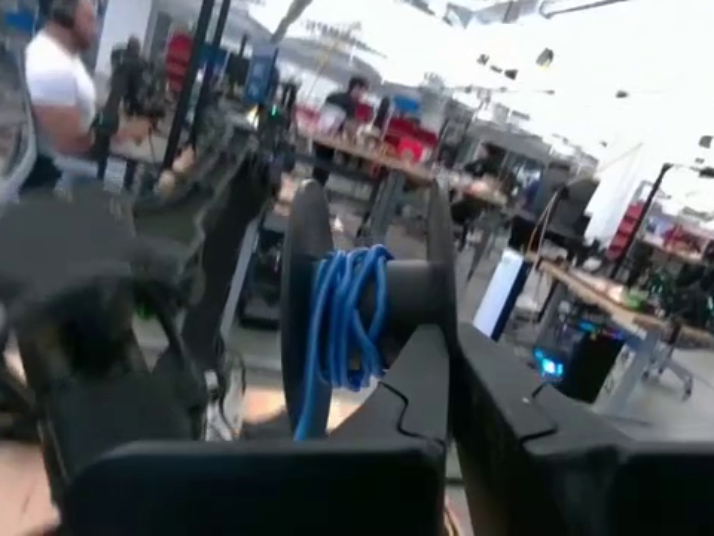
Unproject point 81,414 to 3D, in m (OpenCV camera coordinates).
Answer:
(-0.133, 0.071, 0.243)

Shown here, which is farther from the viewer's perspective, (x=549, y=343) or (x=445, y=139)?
(x=445, y=139)

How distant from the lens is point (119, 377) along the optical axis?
0.845ft

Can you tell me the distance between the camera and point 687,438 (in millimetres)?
3086

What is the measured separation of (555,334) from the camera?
344.4 centimetres

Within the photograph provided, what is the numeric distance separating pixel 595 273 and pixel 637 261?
0.353m

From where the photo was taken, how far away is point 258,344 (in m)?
2.656

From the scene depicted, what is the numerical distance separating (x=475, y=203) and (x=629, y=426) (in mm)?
2296

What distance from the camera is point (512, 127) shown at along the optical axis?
5.155 metres

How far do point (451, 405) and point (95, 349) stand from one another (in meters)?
0.230

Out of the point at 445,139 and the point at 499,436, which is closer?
the point at 499,436

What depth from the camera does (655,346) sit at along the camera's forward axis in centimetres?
300.5

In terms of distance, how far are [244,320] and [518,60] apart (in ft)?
13.471

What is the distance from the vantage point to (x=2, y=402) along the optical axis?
2.148 feet

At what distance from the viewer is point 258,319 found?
9.260 ft

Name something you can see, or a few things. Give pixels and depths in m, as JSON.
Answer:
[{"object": "black two-flanged spool", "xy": [412, 295], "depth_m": 0.118}]

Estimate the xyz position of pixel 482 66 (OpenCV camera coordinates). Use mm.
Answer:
(1390, -2221, 5122)

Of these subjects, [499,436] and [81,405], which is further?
[81,405]
